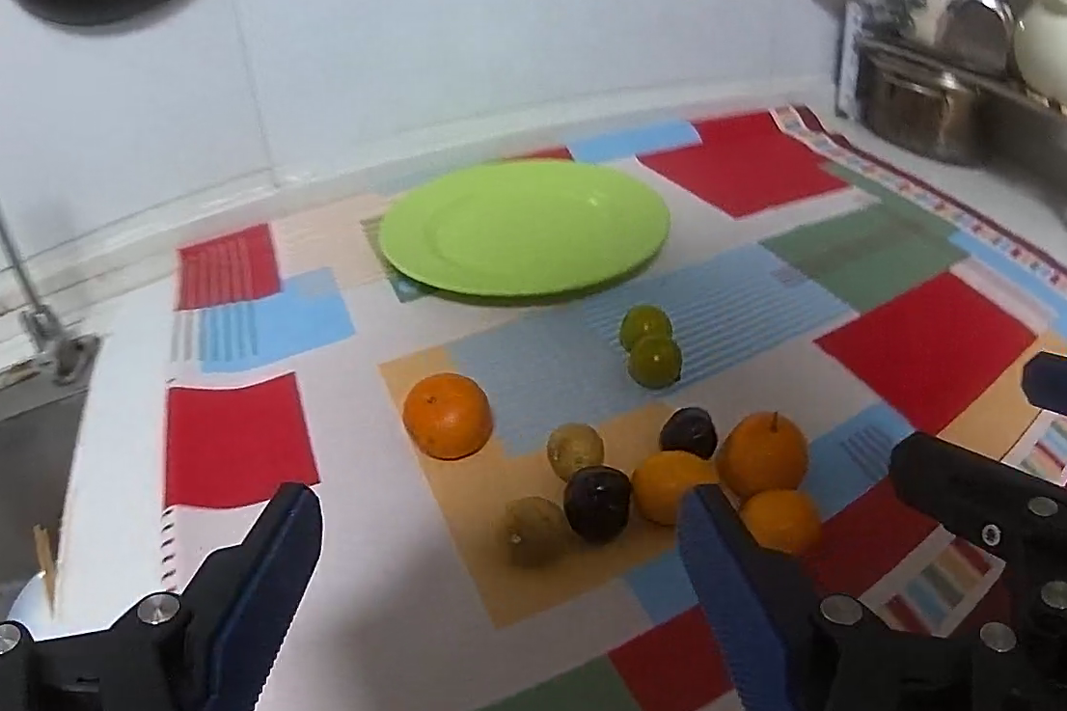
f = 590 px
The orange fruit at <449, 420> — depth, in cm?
26.8 centimeters from the camera.

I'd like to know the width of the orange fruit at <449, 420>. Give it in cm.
Around 4.0 centimeters, I'd say.

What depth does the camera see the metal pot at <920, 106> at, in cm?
53.6 centimeters, roughly.

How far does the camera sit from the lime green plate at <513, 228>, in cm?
45.9 centimeters from the camera.

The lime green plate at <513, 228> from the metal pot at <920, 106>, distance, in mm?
Close to 533 millimeters.

